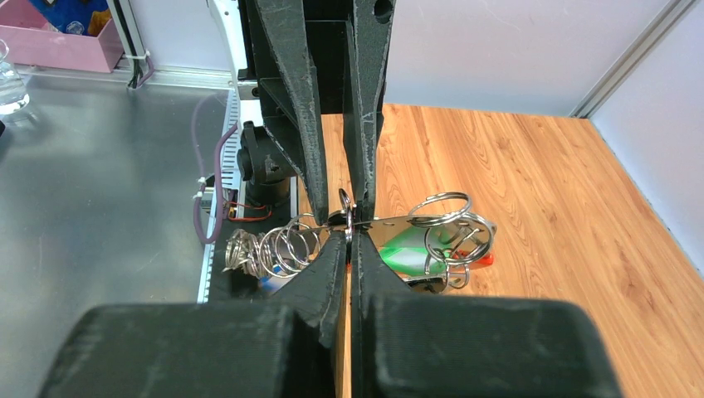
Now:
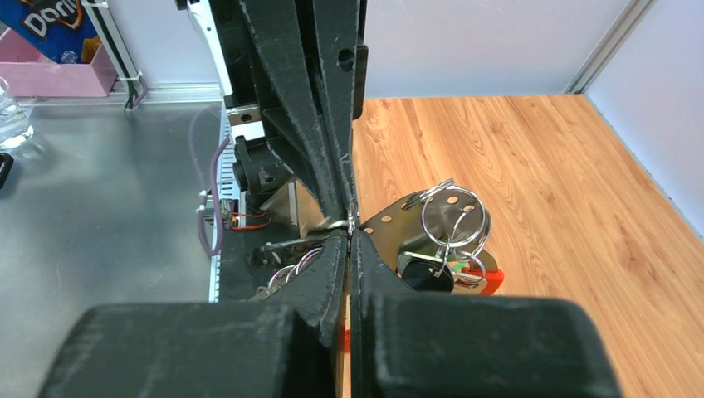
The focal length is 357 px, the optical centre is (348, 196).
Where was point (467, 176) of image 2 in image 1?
[472, 188]
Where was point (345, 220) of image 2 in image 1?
moved
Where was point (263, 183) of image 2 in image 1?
[268, 172]
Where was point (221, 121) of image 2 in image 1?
[226, 109]
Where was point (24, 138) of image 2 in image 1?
[18, 106]
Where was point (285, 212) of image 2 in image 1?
[285, 207]
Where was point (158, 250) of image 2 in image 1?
[150, 234]
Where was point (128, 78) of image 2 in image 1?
[134, 56]
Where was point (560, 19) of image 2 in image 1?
[574, 42]
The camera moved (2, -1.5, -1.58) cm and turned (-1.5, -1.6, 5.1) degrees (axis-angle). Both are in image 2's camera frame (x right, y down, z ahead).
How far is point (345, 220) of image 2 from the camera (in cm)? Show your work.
Match in image 1: it moved, so can't triangulate
Depth: about 15.8 cm
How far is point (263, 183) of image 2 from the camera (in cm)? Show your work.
Match in image 1: (268, 172)
Lens distortion: small
With the camera's turn undone = (268, 172) rotated by (1.5, 1.6, -5.1) degrees = (276, 170)
Disparity in x = 276 - 263 = 13 px
Pixels from centre = 276 - 348 = -72 px
Depth = (focal length * move right - pixels from centre * move ahead) / disparity = (357 * 2 - (-72) * (-1.58)) / 13 = (714 - 113.76) / 13 = 600.24 / 13 = 46.2 cm
